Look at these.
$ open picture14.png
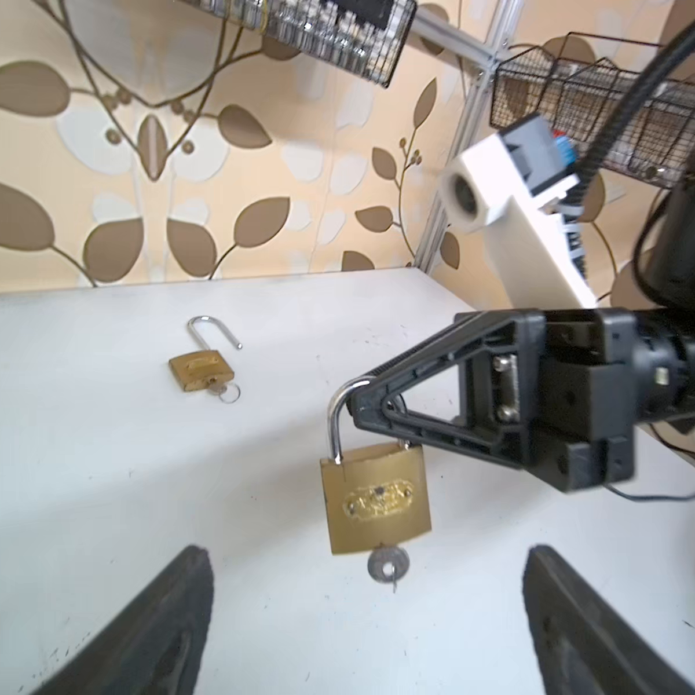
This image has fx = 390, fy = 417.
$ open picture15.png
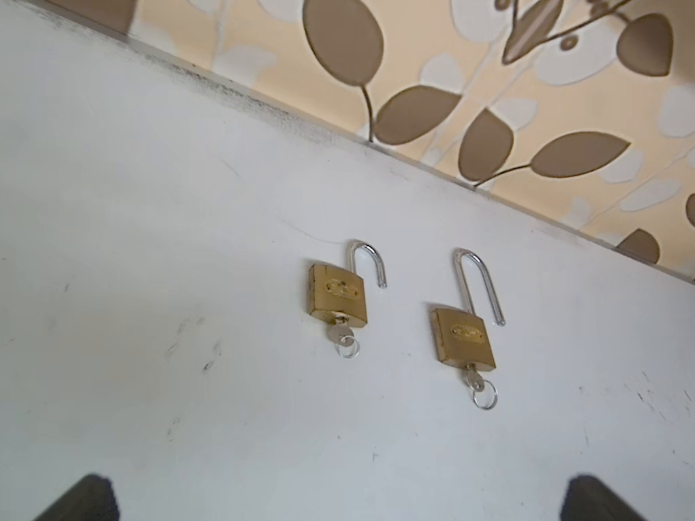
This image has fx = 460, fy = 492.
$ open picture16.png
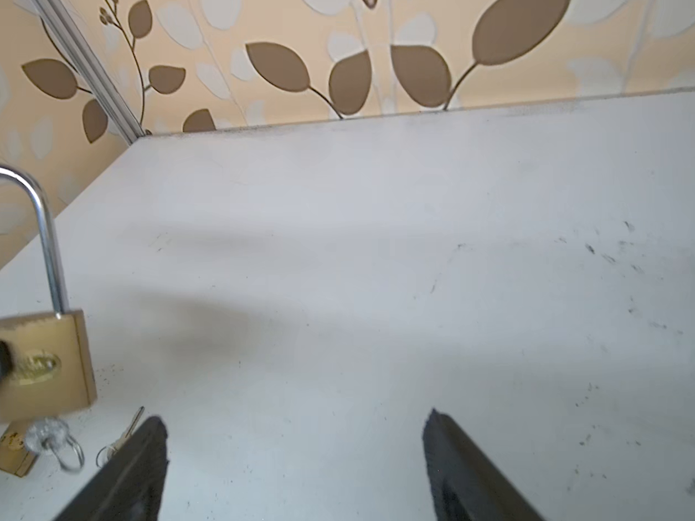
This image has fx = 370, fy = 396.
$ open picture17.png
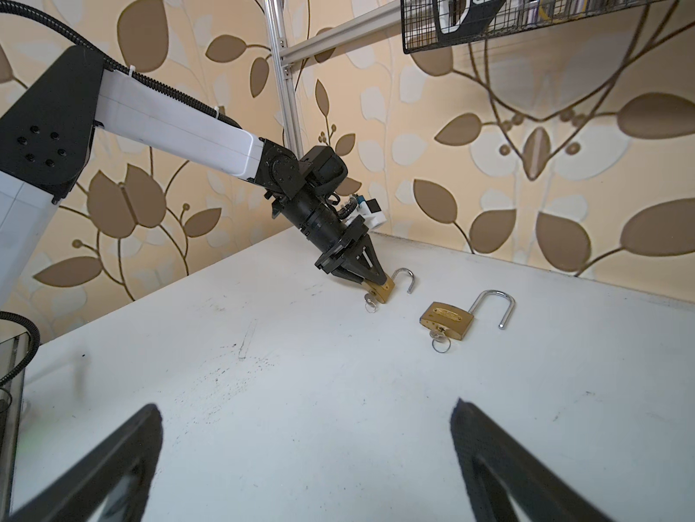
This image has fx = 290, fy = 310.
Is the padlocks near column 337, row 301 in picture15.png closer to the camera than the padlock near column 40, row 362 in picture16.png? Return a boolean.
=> false
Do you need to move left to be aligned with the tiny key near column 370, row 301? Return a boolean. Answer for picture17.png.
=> false
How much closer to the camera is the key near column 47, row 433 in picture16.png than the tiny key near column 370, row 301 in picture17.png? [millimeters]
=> 300mm
